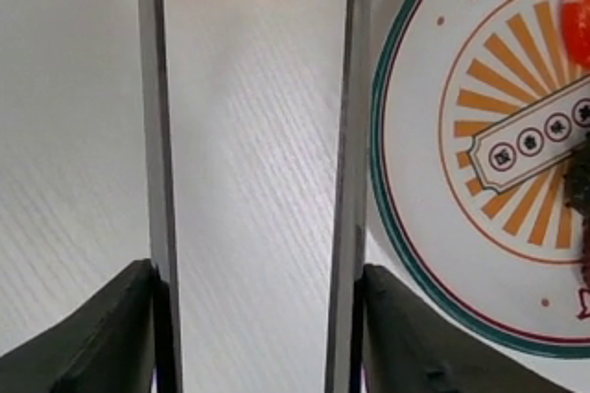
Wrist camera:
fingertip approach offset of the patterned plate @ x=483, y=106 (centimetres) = 15
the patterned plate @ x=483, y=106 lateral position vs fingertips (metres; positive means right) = +0.09
